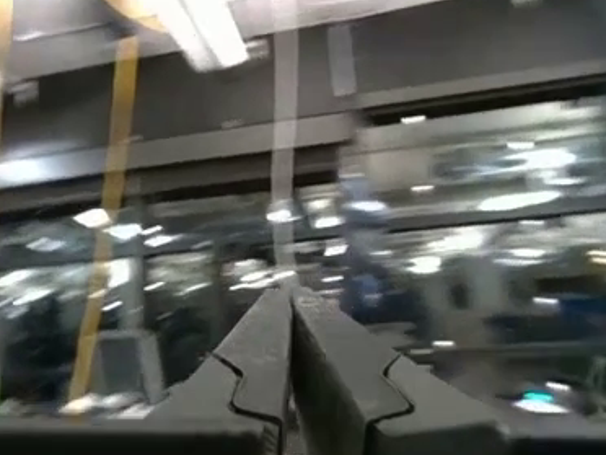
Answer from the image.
Input: For pixel (338, 384) and pixel (347, 297), whose distance to the camera is larger?
Output: pixel (347, 297)
Input: From where this photo was taken, how far away is pixel (180, 194)?
Output: 3.56 m
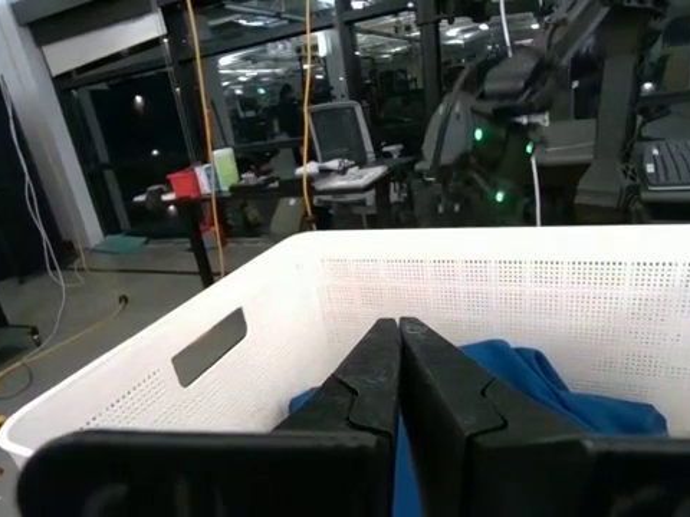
Input: For pixel (125, 81) and pixel (240, 300), whose distance to the camera is larger?
Output: pixel (125, 81)
Input: From where this photo was taken, how far away is pixel (137, 243)?
Output: 4.22 m
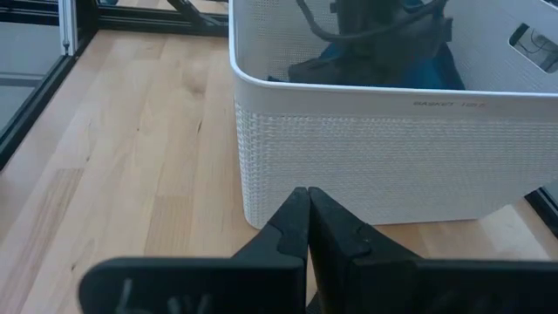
Input: For pixel (398, 167) and pixel (139, 243), whose distance to the camera is larger?
Output: pixel (139, 243)
Input: From where this photo was taken, how far away is pixel (539, 83)?
Output: 0.33 m
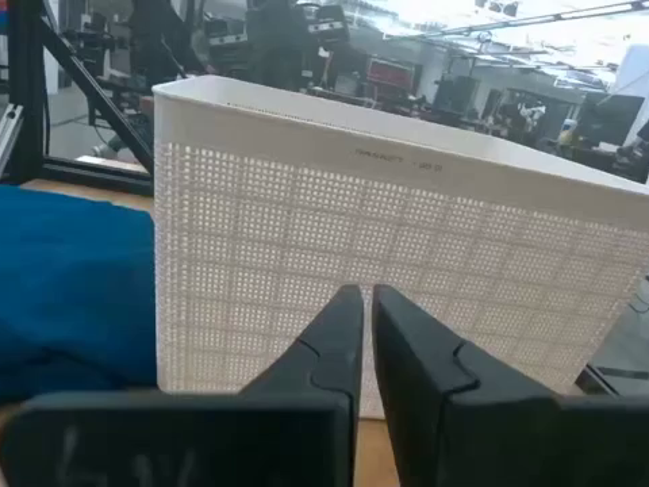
Input: For pixel (603, 421) and pixel (226, 118), whose distance to the camera is larger?
Output: pixel (226, 118)
Input: From where this photo was taken, how far away is pixel (358, 463)?
Output: 0.31 m
